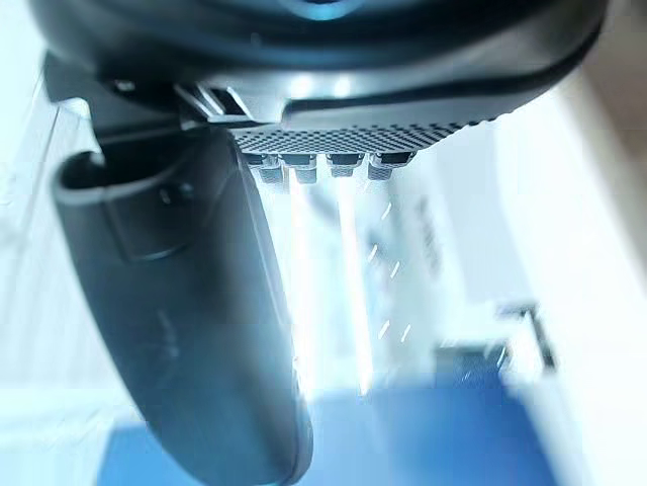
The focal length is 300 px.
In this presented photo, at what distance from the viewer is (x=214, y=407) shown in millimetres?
63

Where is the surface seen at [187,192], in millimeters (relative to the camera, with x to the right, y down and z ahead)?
(-22, -8, 48)

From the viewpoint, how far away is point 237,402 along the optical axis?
0.064 m

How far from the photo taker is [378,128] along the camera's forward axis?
66mm

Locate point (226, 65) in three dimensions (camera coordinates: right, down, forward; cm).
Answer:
(-1.5, -2.7, 4.6)

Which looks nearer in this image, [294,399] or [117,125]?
[117,125]

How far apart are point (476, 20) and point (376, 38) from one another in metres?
0.014

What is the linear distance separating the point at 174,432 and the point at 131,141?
61mm

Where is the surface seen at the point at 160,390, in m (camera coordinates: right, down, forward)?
(-0.034, 0.029, 0.060)

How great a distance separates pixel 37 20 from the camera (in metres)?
0.045

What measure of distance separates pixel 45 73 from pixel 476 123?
8.4 cm

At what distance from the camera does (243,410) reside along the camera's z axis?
6.6 cm

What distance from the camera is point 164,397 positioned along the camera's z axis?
0.202 feet

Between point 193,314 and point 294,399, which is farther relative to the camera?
point 294,399

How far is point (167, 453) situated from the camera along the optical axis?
0.070 m

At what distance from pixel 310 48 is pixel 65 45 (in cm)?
3.8

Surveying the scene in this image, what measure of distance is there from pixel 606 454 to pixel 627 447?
59mm

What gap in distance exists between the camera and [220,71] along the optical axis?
4.7 centimetres

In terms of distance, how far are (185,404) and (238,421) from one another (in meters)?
0.012

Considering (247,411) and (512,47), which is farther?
(247,411)

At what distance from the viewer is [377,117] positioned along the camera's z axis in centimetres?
6.0
